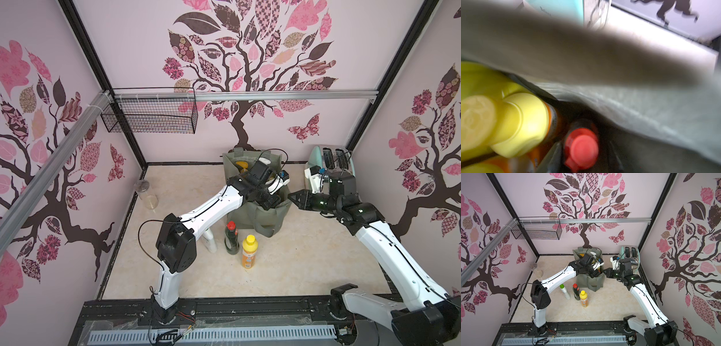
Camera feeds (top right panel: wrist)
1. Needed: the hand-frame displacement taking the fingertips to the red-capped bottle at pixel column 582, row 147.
0.002m to the left, 0.016m up, 0.011m back.
